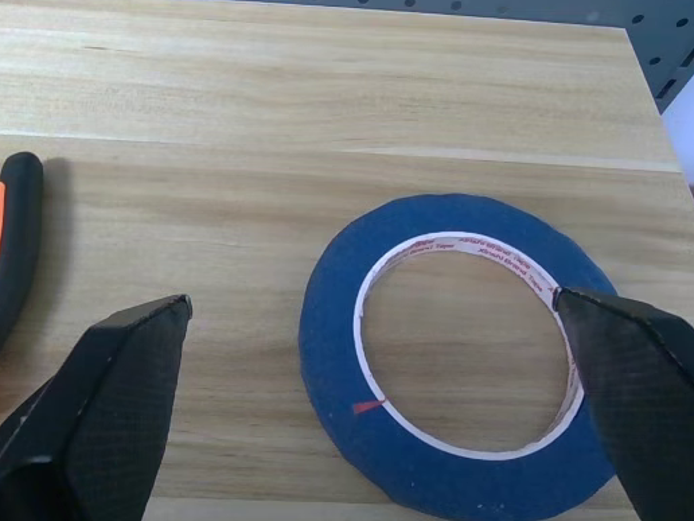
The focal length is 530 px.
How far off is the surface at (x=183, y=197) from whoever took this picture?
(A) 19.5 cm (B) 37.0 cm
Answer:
(A)
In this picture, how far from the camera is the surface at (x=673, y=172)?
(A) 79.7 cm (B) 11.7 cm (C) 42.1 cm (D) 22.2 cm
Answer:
(D)
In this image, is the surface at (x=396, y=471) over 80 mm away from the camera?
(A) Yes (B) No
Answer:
(A)
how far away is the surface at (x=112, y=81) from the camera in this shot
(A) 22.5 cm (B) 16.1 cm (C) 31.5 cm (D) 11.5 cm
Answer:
(A)
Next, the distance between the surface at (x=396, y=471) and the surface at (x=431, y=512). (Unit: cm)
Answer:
1.4 cm
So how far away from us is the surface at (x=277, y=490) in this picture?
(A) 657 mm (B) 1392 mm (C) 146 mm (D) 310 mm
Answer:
(C)
